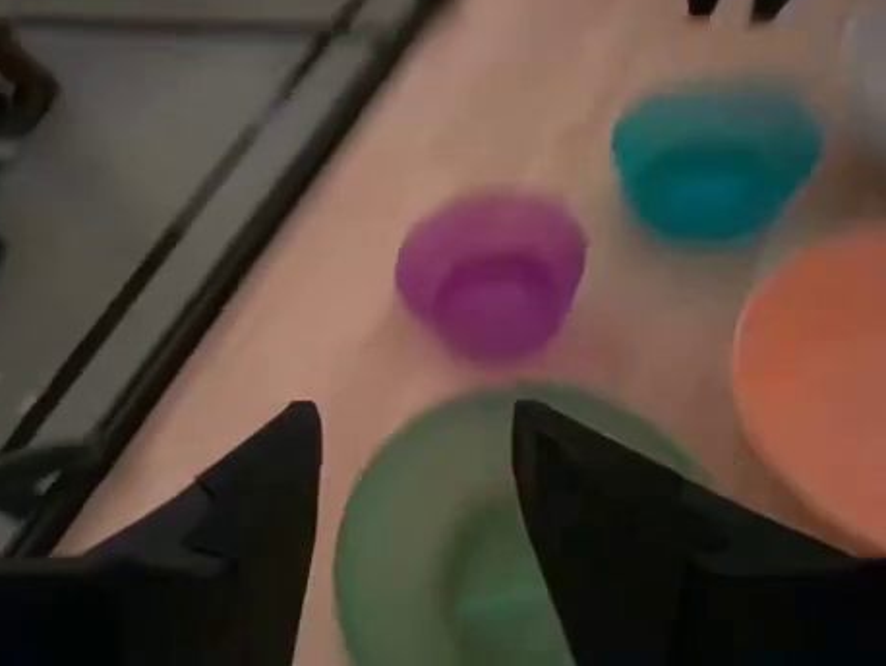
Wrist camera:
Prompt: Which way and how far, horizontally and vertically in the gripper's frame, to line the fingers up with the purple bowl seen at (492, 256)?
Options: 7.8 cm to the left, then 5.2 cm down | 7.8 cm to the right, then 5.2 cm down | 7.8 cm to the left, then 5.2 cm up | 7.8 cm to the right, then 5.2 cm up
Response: 7.8 cm to the right, then 5.2 cm down

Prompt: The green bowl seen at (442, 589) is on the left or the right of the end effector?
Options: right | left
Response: right

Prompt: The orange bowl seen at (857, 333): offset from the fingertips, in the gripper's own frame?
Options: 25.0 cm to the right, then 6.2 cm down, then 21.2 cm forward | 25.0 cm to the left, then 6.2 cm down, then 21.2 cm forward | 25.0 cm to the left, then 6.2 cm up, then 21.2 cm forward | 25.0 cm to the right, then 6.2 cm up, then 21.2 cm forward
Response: 25.0 cm to the right, then 6.2 cm down, then 21.2 cm forward

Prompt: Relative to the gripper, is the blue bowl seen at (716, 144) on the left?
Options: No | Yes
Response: No

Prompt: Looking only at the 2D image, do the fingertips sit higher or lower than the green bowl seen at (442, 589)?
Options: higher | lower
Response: higher

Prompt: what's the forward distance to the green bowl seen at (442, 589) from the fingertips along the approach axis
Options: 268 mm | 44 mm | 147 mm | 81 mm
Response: 147 mm

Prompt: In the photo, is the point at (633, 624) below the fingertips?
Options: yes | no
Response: yes

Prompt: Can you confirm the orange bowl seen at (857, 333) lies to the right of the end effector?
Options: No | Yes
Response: Yes

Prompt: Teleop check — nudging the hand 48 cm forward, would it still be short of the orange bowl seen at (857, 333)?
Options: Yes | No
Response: No

